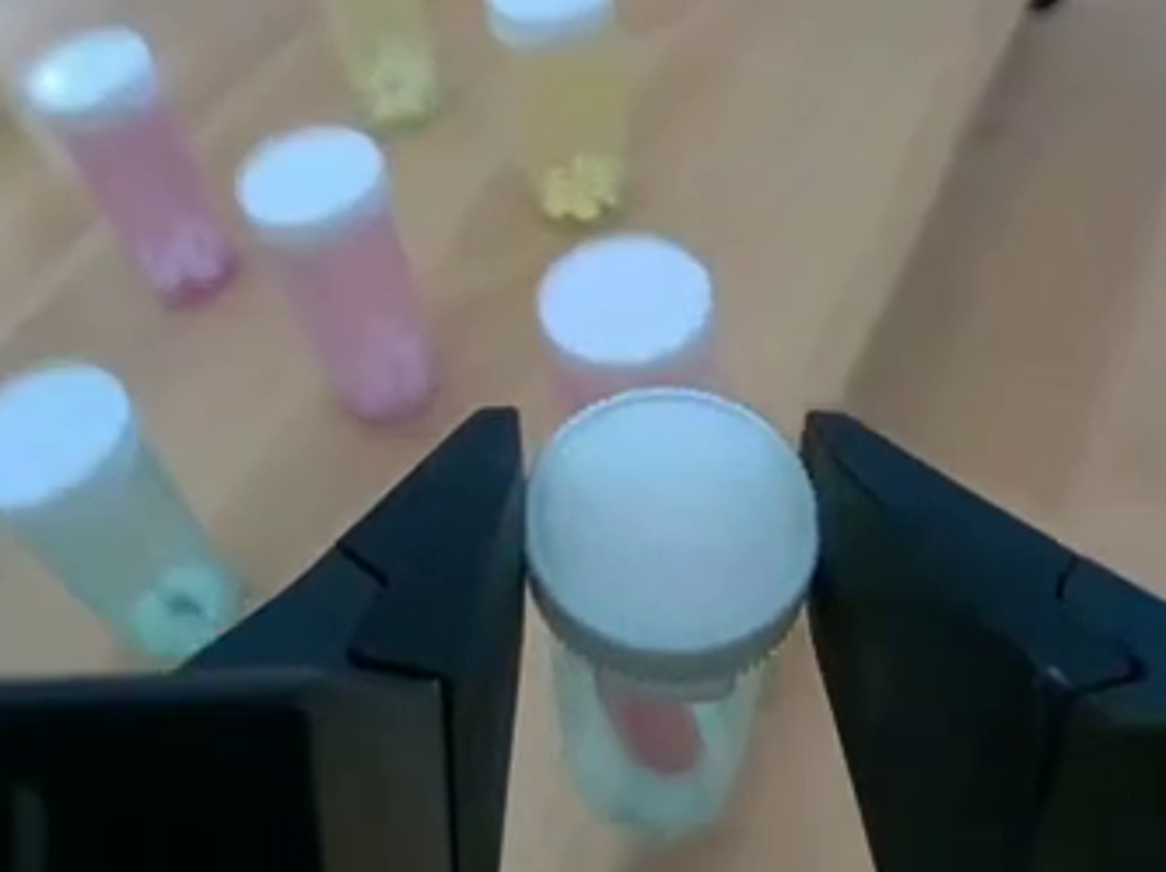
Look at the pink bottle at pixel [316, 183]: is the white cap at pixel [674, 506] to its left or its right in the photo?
right

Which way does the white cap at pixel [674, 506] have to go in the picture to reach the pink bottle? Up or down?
up

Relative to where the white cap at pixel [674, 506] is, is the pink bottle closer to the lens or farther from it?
farther

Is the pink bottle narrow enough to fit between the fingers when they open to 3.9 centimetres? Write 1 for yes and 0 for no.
1

